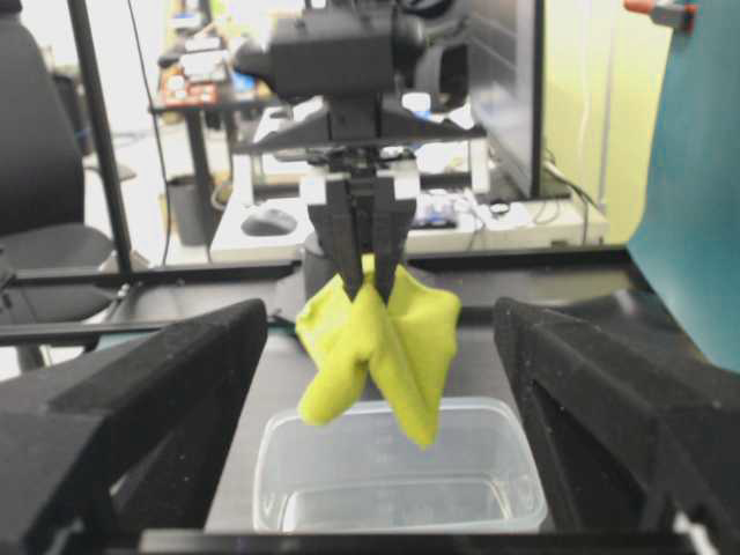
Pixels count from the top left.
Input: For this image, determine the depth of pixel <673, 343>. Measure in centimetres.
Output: I'd say 78.6 centimetres.
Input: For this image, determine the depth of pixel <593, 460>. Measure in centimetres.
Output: I'd say 12.2 centimetres.
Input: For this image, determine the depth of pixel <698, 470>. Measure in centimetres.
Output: I'd say 8.2 centimetres.
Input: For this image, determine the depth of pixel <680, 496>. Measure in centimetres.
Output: I'd say 8.9 centimetres.
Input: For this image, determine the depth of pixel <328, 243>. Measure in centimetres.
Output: I'd say 43.5 centimetres.
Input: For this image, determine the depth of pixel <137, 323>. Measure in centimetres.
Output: I'd say 88.3 centimetres.
